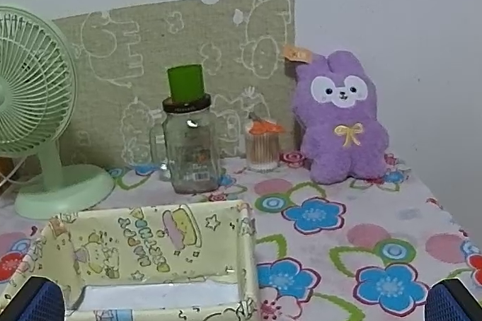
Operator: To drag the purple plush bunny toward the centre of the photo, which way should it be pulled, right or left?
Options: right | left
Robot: left
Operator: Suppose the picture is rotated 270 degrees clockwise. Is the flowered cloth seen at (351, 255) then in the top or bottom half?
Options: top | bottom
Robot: top
